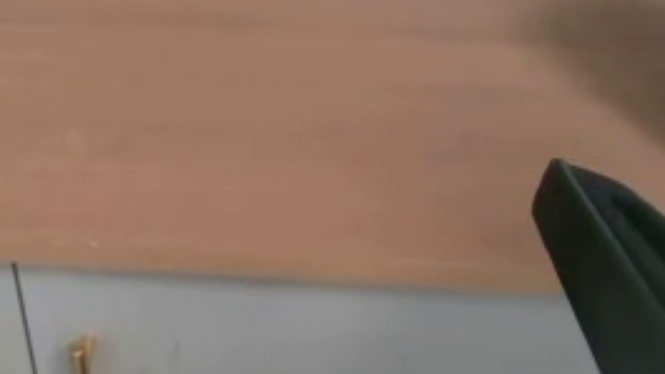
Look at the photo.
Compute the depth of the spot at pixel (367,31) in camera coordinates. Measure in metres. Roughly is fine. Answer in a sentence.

I'd say 0.61 m.

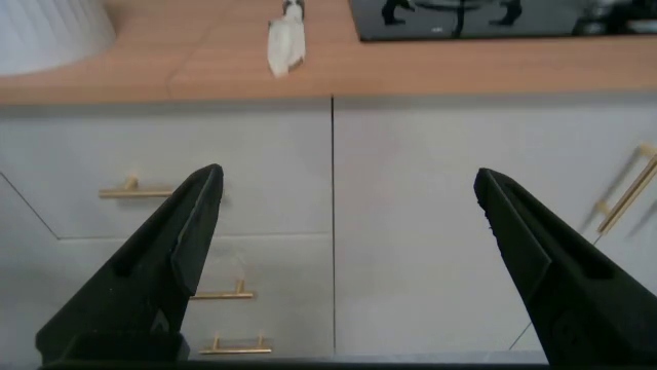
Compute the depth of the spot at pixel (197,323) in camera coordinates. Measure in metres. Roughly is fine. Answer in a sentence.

I'd say 0.69 m.

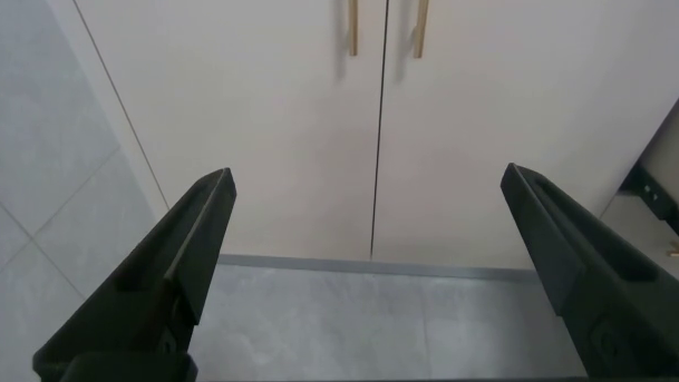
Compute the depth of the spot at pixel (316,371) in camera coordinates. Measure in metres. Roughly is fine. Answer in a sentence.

I'd say 0.71 m.

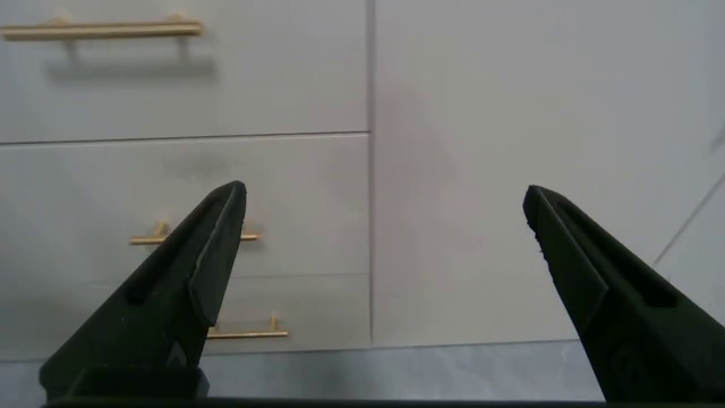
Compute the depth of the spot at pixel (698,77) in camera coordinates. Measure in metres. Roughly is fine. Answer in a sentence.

I'd say 0.31 m.

